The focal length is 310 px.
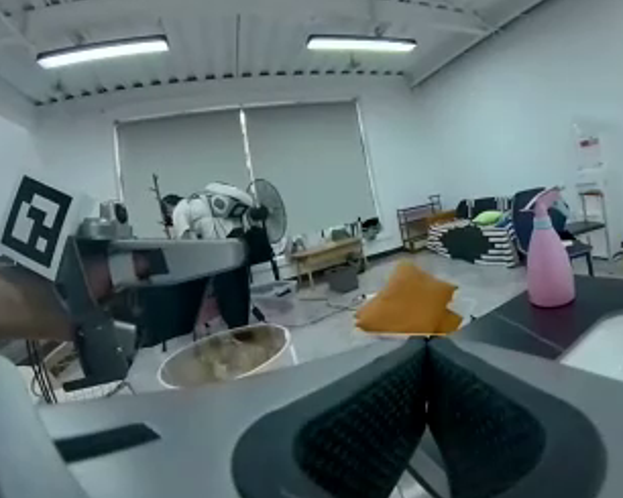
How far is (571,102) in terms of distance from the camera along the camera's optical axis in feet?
6.69

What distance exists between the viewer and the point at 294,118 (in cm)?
439.1

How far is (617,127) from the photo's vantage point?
65.00 inches

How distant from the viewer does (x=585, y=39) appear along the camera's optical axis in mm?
1642

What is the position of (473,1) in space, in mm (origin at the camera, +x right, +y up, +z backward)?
(1563, 2692, -2304)

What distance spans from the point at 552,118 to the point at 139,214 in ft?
17.25

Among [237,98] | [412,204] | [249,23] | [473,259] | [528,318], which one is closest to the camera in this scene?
[528,318]

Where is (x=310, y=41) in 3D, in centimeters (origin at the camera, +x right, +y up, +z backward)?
(-12.9, 192.2, -256.8)

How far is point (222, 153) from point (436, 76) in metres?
3.40

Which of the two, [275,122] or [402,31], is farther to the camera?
[275,122]

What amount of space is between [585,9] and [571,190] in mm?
1918

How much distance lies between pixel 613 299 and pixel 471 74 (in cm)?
411.1

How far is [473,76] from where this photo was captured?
324.2cm

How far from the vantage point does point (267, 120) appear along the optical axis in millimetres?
4342

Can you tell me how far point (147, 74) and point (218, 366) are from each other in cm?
366.5

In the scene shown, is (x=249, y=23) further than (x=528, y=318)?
Yes

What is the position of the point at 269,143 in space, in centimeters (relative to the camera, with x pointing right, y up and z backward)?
(-64.9, 148.0, -439.8)

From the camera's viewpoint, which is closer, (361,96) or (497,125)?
(497,125)

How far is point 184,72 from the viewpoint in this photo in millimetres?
3688

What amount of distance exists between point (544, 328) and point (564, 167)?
308.3 cm

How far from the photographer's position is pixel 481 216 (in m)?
3.27

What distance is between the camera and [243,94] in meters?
4.15

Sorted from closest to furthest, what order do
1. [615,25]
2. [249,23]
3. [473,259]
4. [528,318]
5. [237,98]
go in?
[528,318], [615,25], [249,23], [473,259], [237,98]
